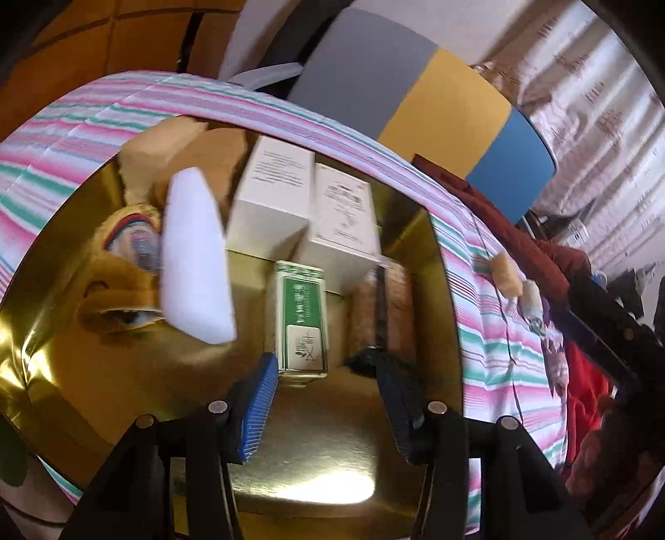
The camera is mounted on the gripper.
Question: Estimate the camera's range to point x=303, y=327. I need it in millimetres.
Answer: About 142 mm.

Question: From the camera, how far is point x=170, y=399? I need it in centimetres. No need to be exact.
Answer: About 12 cm.

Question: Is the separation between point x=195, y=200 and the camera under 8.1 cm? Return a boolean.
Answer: False

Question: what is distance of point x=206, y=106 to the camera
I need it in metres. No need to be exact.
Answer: About 0.27 m.

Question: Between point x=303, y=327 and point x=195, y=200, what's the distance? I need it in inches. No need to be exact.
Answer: About 4 in.

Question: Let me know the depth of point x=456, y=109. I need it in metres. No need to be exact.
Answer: About 0.66 m.

